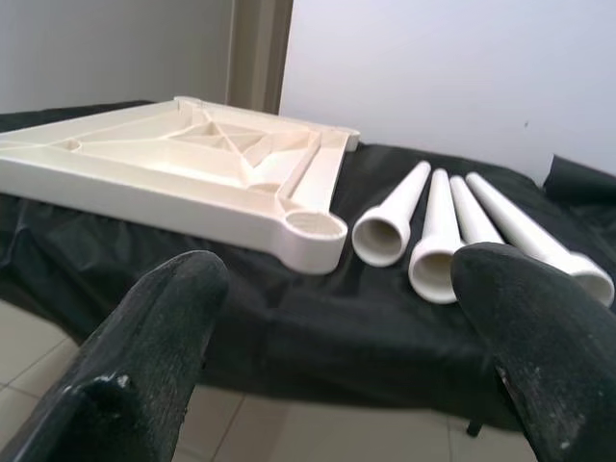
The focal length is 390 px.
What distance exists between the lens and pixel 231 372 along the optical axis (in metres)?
0.277

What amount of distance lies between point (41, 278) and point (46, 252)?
0.019 metres

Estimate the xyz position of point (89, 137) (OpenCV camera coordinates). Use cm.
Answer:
(-24.9, -9.7, 43.9)

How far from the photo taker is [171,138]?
20.04 inches

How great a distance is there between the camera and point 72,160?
1.200ft

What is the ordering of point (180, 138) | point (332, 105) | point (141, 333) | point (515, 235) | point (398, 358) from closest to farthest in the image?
point (141, 333) → point (398, 358) → point (515, 235) → point (180, 138) → point (332, 105)

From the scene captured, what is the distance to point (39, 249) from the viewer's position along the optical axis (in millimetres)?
291

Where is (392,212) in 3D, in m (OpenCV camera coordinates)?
(0.074, -0.010, 0.344)

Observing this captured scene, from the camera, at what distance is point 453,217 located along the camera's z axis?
15.32 inches

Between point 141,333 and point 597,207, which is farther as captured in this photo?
point 597,207

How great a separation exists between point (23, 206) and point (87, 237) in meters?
0.081

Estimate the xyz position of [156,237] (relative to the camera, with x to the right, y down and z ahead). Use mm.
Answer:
(-128, 12, 328)

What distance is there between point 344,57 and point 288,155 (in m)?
0.315

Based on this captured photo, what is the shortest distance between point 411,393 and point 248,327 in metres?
0.116

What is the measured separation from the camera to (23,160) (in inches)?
13.57

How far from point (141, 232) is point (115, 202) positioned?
0.038 meters

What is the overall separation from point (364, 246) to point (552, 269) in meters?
0.267

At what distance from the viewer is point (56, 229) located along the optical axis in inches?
12.29

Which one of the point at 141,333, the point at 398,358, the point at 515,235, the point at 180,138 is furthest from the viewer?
the point at 180,138

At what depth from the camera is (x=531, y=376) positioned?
7.0 centimetres

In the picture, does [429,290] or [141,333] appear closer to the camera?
[141,333]

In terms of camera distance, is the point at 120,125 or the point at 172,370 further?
the point at 120,125

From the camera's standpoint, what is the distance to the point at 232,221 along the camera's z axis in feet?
1.072
